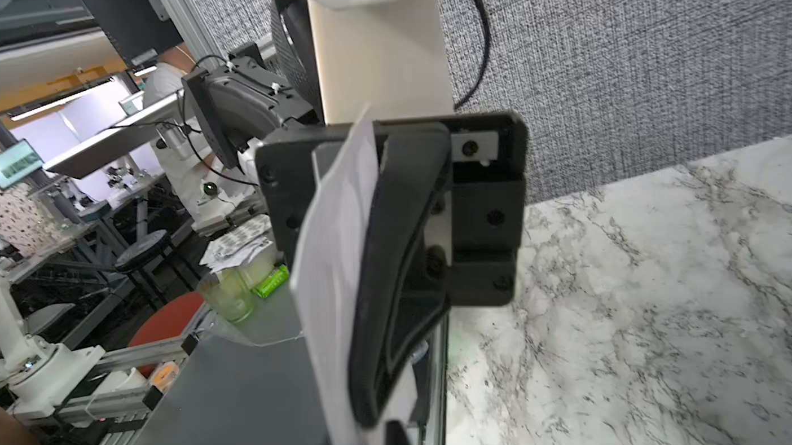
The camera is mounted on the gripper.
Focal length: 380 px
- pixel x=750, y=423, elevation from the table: 0.0 centimetres
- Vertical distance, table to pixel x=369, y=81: 35.2 centimetres
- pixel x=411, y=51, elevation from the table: 35.5 centimetres
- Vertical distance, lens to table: 37.0 centimetres
